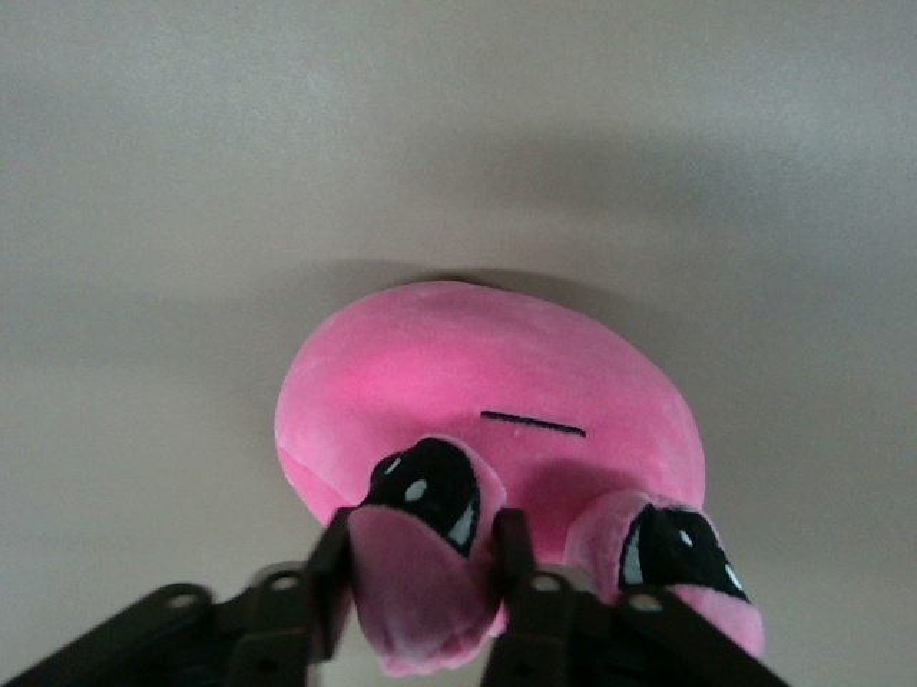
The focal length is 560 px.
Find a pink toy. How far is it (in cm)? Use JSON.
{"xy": [440, 404], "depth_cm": 18.2}
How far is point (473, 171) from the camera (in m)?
0.27
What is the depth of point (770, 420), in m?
0.32
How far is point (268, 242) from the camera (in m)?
0.28
